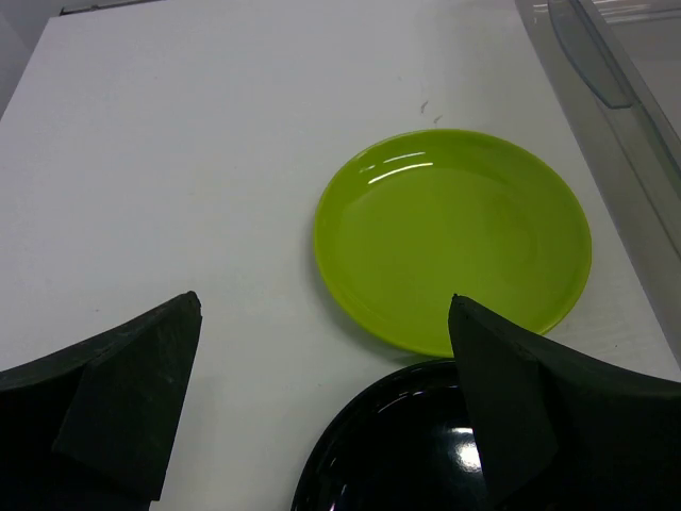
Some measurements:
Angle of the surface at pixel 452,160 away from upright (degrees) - 63°
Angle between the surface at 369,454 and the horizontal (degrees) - 20°
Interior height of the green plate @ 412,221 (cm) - 1.3 centimetres
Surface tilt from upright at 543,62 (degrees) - 90°
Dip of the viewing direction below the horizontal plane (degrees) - 58°
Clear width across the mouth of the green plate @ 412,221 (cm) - 14.2 centimetres
